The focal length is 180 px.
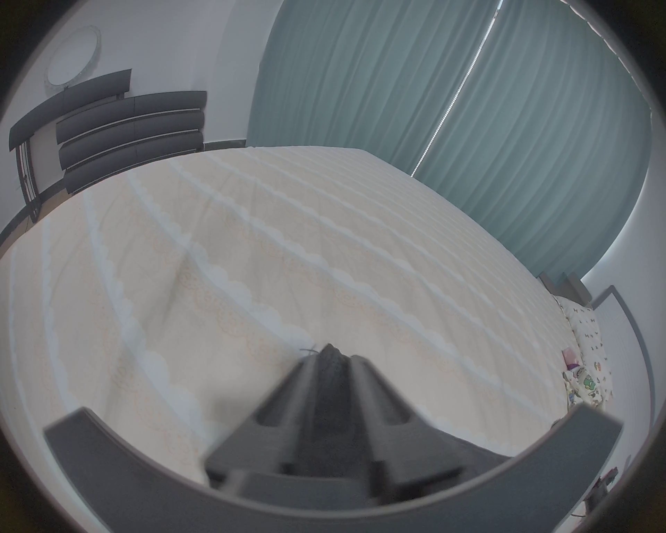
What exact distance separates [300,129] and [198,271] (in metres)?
1.661

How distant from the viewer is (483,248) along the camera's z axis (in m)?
0.473

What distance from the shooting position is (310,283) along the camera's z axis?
15.7cm

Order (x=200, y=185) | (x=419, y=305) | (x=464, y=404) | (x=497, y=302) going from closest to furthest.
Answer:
(x=464, y=404)
(x=419, y=305)
(x=200, y=185)
(x=497, y=302)

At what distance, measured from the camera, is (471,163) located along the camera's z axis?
874 millimetres

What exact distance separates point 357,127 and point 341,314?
1427mm

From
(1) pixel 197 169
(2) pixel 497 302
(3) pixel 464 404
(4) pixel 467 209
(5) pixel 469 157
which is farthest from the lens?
(4) pixel 467 209

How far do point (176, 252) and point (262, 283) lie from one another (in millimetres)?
85

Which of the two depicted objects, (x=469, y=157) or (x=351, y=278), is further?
(x=469, y=157)

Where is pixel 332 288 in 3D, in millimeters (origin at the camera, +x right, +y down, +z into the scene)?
(0, 20, 161)

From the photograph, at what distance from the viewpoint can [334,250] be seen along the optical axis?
0.199 metres

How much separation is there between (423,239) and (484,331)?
18.6 centimetres

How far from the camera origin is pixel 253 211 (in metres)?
0.201

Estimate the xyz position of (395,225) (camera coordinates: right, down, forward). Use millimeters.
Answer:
(112, -72, 305)

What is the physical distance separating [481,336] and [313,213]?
28.1 centimetres

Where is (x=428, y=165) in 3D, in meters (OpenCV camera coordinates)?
(0.646, -0.677, 1.028)

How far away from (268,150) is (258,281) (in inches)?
16.10

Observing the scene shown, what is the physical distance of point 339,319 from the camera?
14.1 cm

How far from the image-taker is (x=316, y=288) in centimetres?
15.5

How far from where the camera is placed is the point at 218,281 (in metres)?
0.127

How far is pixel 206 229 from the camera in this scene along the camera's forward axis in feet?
0.518

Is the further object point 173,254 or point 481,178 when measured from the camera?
point 481,178
